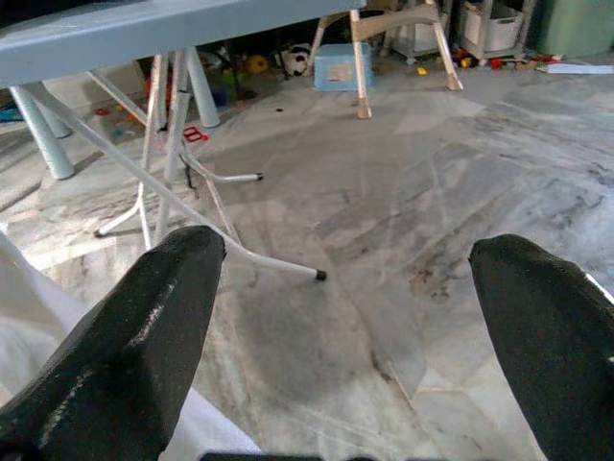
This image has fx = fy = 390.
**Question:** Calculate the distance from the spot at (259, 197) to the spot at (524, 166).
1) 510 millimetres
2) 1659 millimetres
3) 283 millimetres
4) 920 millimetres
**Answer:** 4) 920 millimetres

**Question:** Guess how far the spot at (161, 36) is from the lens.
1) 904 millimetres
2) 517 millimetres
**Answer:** 2) 517 millimetres

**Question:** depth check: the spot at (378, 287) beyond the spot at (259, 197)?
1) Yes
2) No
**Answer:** 2) No

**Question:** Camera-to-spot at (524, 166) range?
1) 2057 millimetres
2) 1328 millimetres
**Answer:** 2) 1328 millimetres

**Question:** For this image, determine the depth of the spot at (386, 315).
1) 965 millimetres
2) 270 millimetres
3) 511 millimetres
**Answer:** 1) 965 millimetres

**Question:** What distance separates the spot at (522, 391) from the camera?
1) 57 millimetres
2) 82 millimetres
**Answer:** 2) 82 millimetres

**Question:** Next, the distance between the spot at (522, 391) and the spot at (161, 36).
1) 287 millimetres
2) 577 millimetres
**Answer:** 2) 577 millimetres

